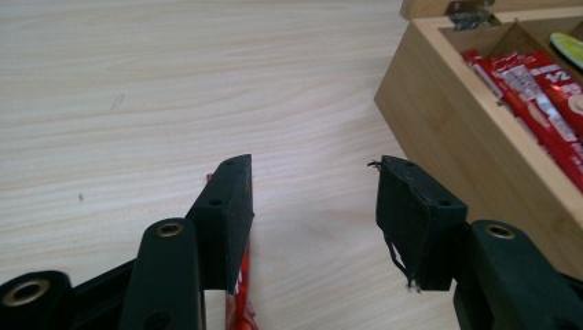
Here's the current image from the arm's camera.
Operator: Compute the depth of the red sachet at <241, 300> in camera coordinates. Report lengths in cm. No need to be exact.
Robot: 15 centimetres, roughly.
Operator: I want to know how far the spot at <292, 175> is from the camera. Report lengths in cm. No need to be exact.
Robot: The camera is 21 centimetres from the spot at <292, 175>.
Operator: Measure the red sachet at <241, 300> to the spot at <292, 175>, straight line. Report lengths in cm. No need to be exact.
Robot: 9 centimetres or so.
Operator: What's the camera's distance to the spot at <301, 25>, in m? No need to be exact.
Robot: It's 0.31 metres away.
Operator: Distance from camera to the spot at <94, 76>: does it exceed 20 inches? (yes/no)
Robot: No.
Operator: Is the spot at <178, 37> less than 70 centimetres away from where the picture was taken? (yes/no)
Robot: Yes.
